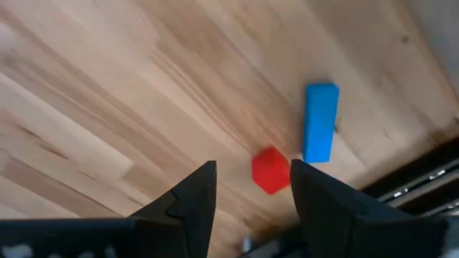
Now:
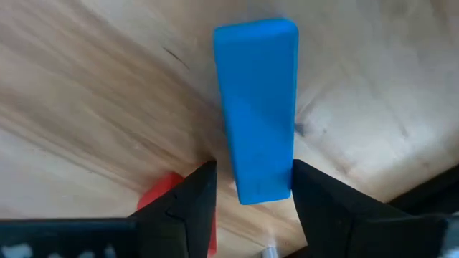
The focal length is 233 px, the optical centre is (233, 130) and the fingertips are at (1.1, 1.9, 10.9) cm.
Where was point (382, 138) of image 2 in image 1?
[375, 137]
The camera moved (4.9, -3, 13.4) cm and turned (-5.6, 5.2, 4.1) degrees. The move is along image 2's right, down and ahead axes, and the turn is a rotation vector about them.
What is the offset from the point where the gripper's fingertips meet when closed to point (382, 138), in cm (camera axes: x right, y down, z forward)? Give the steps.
Same point in image 1: (375, 137)
Lens distortion: small
With the camera's turn undone = (375, 137) rotated by (5.6, -5.2, -4.1) degrees = (347, 105)
Disparity in x = 347 − 382 = -35 px
Pixels from centre = 347 − 233 = 114 px
Depth = (focal length × move right − pixels from centre × move ahead) ÷ disparity = (233 × 4.9 − 114 × 13.4) ÷ (-35) = (1141.7 − 1527.6) ÷ (-35) = -385.9 ÷ (-35) = 11.0 cm
Right of the camera = (x − centre x) × depth ÷ focal length = (382 − 233) × 11.0 ÷ 233 = 7.0 cm
Down from the camera = (y − centre y) × depth ÷ focal length = (138 − 130) × 11.0 ÷ 233 = 0.4 cm
From the fingertips = (right, down, depth) − fingertips = (7.0, 0.4, 11.0) − (1.1, 1.9, 10.9) = (5.9, -1.5, 0.1) cm
Between the fingers? no
